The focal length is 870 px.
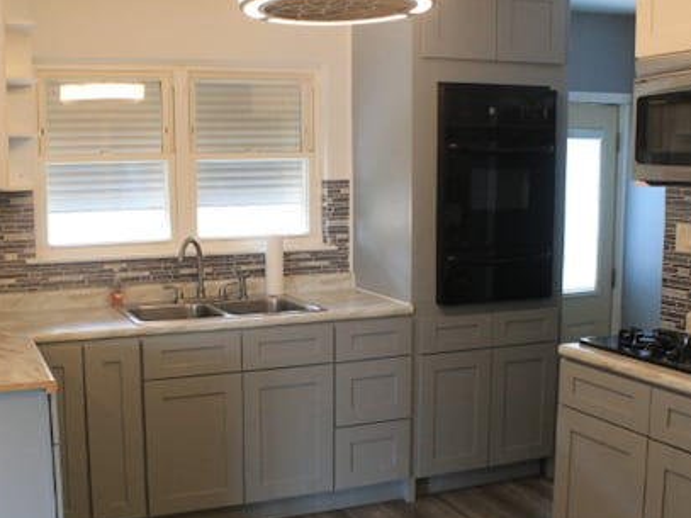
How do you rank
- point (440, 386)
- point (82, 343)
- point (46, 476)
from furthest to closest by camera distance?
point (440, 386), point (82, 343), point (46, 476)

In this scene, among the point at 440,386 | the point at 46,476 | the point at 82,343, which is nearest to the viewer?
the point at 46,476

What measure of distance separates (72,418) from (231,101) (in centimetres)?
168

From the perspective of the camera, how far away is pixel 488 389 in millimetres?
3982

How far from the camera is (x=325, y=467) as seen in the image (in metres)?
3.72

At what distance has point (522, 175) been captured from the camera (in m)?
3.93

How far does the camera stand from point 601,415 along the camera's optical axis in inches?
114

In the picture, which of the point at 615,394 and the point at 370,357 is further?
the point at 370,357

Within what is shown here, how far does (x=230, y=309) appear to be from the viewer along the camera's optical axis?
155 inches

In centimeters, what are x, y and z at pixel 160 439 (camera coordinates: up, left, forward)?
(-72, 74, 341)

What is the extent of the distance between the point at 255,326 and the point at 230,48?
1.34 metres

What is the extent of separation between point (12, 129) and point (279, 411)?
1611 millimetres

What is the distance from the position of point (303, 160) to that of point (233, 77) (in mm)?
527

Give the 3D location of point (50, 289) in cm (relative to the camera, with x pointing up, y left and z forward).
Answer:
(-13, 131, 375)

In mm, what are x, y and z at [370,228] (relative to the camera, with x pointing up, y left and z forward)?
(145, -119, 4145)

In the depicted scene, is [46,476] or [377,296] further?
[377,296]

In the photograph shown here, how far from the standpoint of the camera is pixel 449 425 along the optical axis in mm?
3924

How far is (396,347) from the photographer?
3.81 meters

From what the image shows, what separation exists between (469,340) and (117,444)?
5.24 ft

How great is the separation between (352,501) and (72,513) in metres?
1.23

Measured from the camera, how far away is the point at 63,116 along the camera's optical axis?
3771mm

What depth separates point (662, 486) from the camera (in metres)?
2.67
